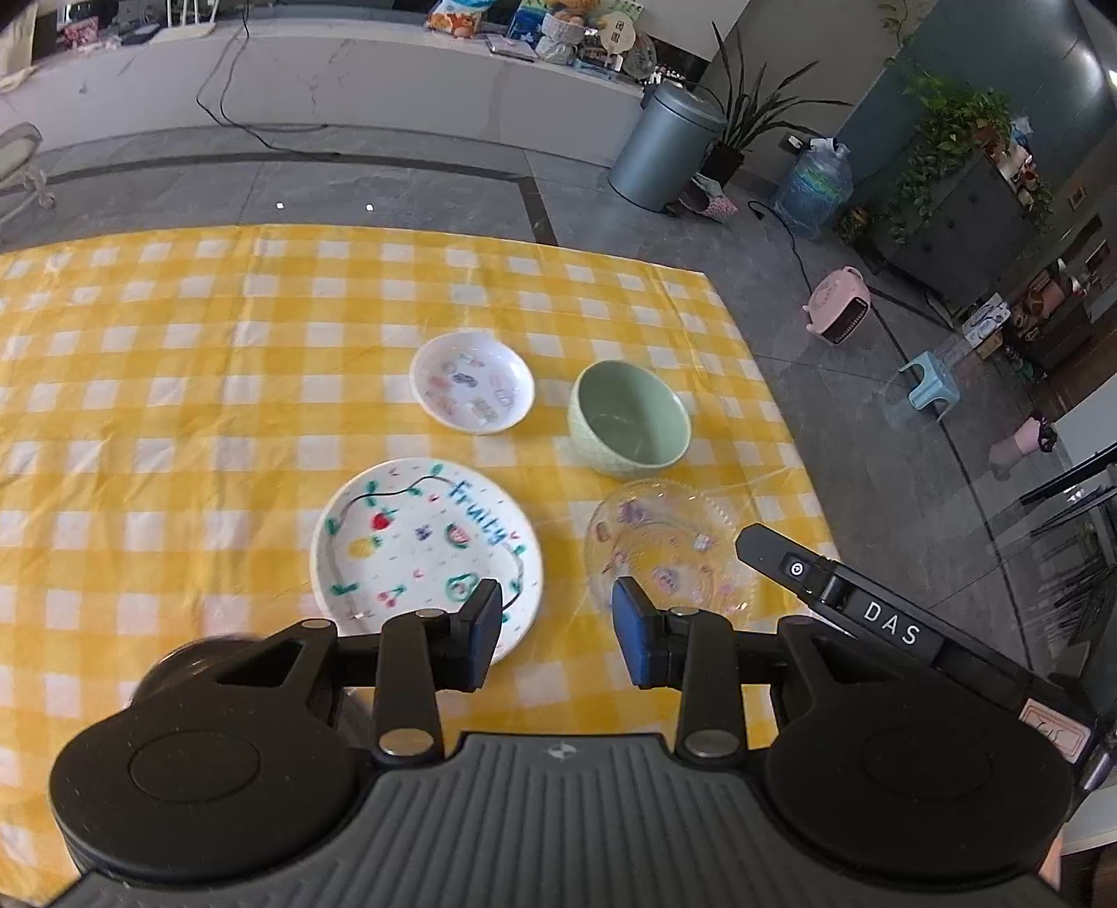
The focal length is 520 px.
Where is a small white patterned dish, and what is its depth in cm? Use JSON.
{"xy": [472, 381], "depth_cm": 40.5}
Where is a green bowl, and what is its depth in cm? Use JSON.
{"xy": [629, 420], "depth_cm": 42.7}
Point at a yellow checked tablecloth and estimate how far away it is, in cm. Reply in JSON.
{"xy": [175, 392], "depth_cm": 30.5}
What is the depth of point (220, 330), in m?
0.342
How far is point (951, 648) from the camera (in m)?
0.115
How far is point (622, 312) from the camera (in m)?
0.525
